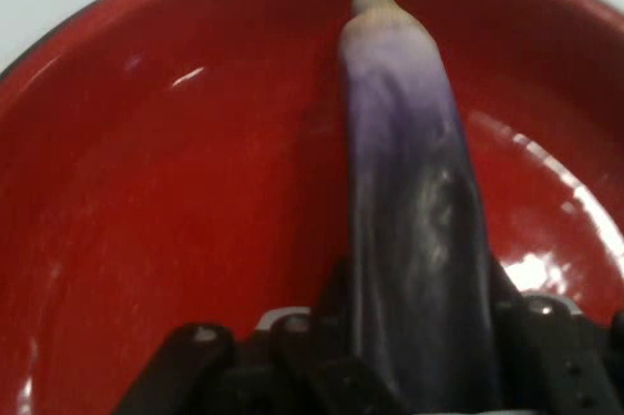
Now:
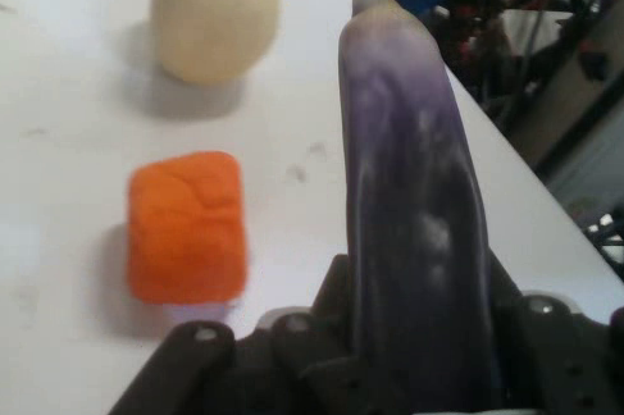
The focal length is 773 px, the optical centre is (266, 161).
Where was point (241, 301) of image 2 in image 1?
out of view
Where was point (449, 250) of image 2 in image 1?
moved
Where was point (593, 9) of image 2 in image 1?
out of view
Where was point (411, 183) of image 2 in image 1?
moved
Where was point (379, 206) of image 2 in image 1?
moved
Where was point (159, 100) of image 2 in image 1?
out of view
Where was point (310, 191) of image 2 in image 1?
out of view
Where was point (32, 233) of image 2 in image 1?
out of view
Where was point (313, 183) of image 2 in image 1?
out of view
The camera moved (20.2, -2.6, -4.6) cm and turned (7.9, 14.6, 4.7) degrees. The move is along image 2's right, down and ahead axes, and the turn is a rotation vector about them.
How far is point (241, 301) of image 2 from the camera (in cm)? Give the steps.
Match in image 1: out of view, so can't triangulate
Depth ≈ 34.5 cm
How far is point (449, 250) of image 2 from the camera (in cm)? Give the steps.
Match in image 1: it moved, so can't triangulate
Depth ≈ 15.8 cm
